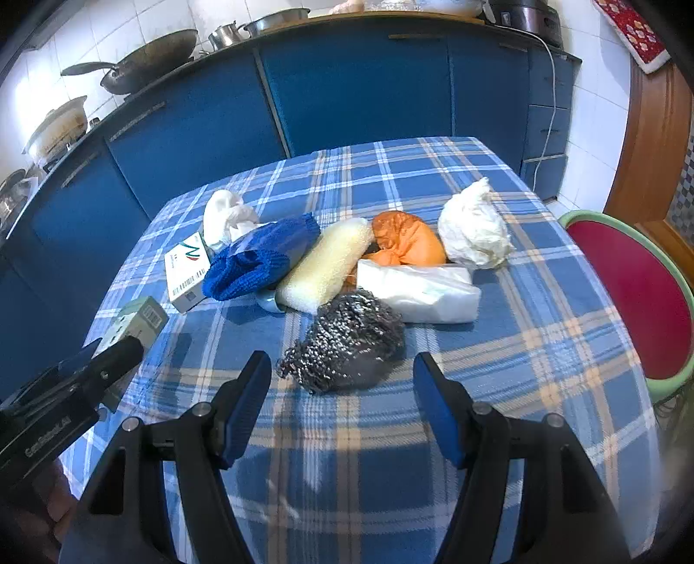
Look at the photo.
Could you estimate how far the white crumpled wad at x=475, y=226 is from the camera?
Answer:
Roughly 14.2cm from the viewpoint.
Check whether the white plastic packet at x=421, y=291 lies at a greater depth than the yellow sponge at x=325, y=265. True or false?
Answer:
false
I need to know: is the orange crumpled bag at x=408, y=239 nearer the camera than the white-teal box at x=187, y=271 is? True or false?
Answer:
true
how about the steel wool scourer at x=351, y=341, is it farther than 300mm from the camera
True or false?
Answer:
false
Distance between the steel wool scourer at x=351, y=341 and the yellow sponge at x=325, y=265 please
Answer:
About 6.7cm, straight-line.
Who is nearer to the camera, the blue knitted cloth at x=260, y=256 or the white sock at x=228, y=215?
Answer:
the blue knitted cloth
